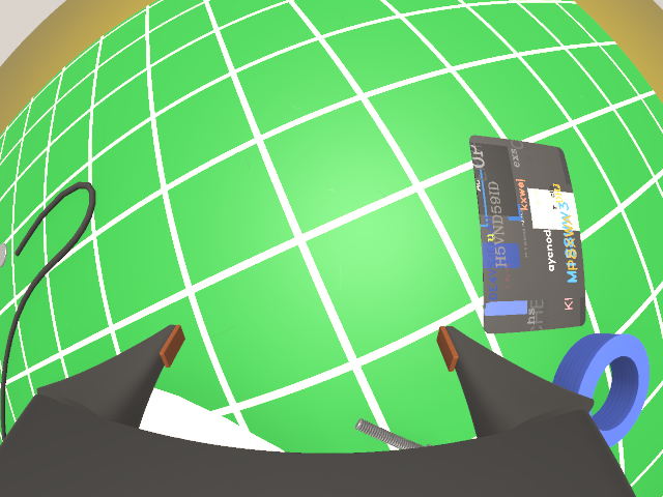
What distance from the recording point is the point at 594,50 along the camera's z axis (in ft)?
0.426

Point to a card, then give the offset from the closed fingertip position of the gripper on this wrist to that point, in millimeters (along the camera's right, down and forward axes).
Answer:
(527, 237), offset (90, -31, 21)

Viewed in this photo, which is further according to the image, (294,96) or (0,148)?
(0,148)

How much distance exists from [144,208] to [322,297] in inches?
3.84

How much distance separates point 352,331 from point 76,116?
23.9 centimetres

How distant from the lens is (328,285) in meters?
0.114

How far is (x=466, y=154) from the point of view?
120 mm

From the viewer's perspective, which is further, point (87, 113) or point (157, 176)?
point (87, 113)

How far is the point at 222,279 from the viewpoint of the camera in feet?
0.389

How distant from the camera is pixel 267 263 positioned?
118 millimetres

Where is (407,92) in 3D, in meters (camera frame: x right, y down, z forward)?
(0.036, -0.074, 0.129)

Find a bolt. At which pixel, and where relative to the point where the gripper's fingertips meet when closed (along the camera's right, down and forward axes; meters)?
(386,436), offset (0.028, 0.042, 0.007)

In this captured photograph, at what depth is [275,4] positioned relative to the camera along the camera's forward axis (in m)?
0.154

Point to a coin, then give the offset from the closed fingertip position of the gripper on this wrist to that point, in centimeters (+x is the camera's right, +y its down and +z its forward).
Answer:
(3, 254), offset (-24.6, -2.2, 4.9)

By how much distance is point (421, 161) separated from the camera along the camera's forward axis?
4.78 inches

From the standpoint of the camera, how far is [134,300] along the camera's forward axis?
120 millimetres

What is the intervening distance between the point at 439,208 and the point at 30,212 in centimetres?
26.1

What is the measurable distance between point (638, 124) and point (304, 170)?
0.722 ft

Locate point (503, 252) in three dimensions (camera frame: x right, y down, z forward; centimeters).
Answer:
(6.9, 0.1, 10.9)
